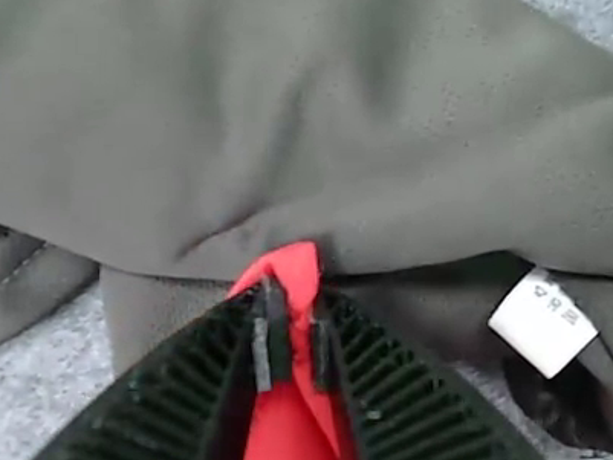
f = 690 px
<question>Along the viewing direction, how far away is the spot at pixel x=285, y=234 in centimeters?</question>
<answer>Around 14.5 cm.</answer>
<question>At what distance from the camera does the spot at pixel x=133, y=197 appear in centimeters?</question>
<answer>I'd say 14.4 cm.</answer>
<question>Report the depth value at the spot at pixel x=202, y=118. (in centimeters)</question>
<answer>Approximately 14.1 cm.</answer>
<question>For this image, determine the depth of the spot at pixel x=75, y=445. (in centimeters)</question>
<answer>Somewhere near 9.1 cm.</answer>
